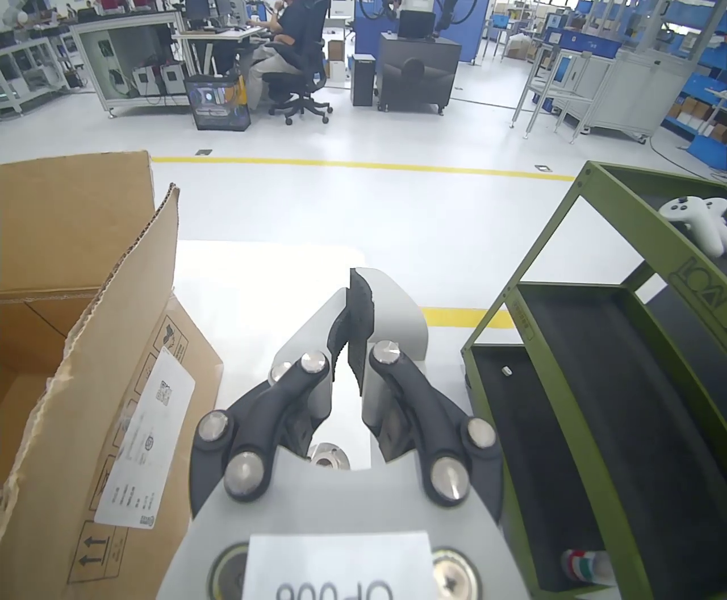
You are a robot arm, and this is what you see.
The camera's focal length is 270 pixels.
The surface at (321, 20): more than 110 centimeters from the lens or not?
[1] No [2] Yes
2
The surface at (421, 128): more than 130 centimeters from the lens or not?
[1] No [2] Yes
2
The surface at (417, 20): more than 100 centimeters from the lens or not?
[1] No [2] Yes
2
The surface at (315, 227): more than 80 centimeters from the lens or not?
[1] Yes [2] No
1
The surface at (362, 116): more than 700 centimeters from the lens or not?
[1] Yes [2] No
2
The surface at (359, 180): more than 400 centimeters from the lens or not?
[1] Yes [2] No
2
